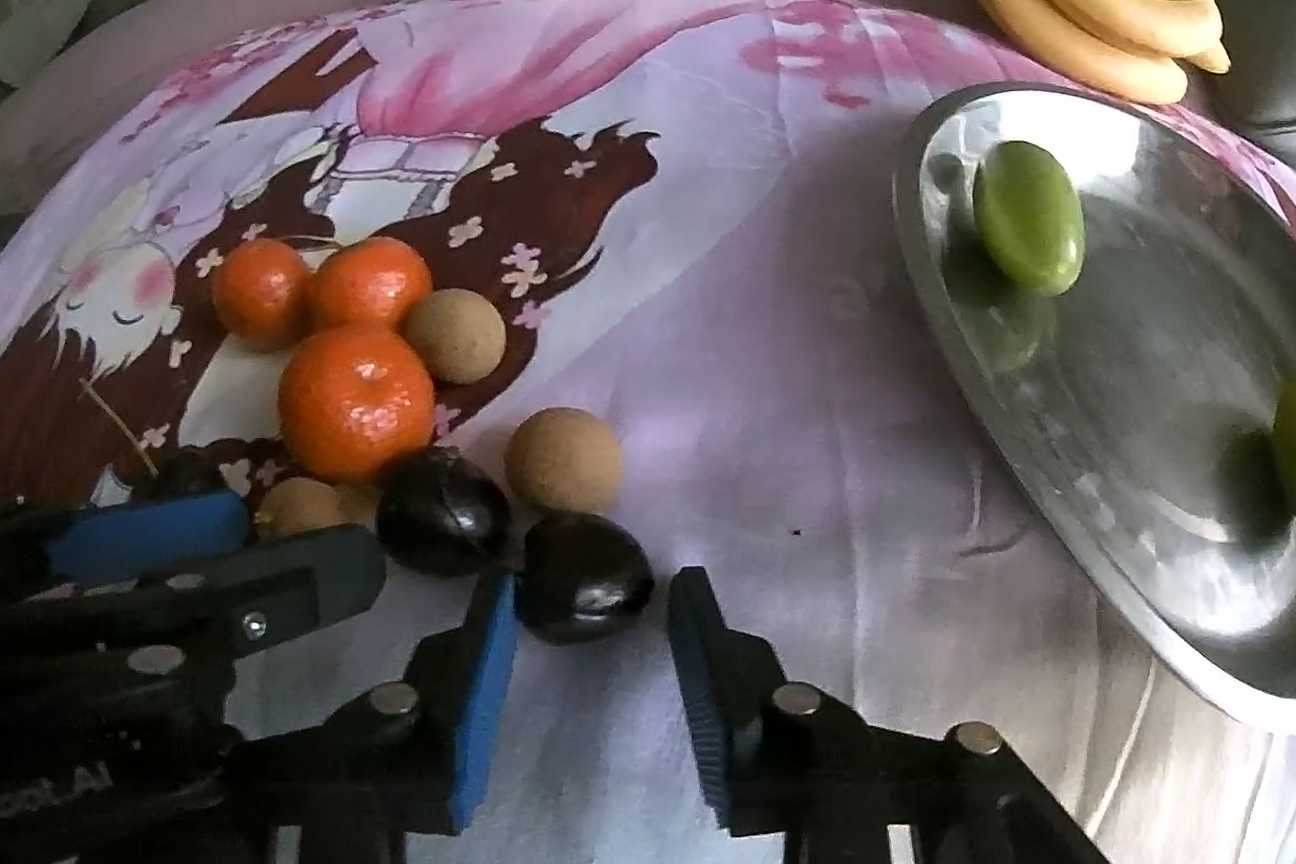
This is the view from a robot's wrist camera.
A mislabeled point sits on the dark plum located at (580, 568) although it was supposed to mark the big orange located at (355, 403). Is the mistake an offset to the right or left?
Right
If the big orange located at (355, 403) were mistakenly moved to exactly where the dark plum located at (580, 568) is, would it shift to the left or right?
Right
